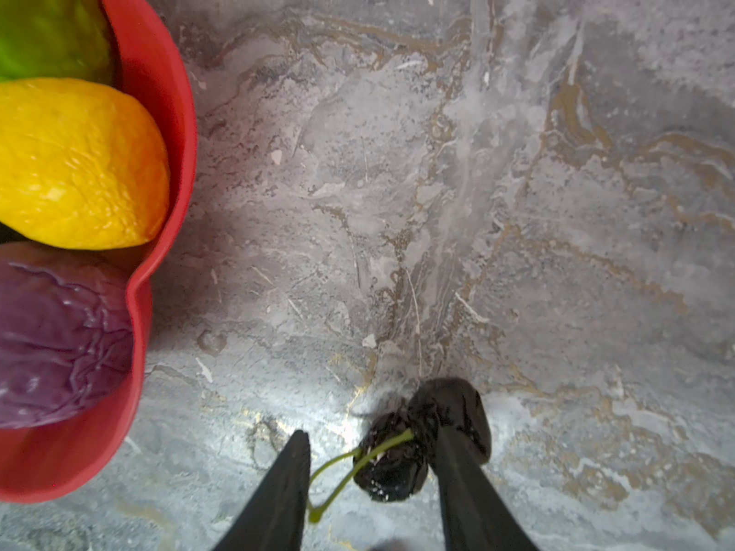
Prompt: If you covered the half of the photo that does show the yellow fruit located at 59,155, which half would stay visible, right or left?
Response: right

Prompt: If the arm jogs its gripper a bit to the right in the camera image, does that move it away from or toward the yellow fruit located at 59,155?
Response: away from

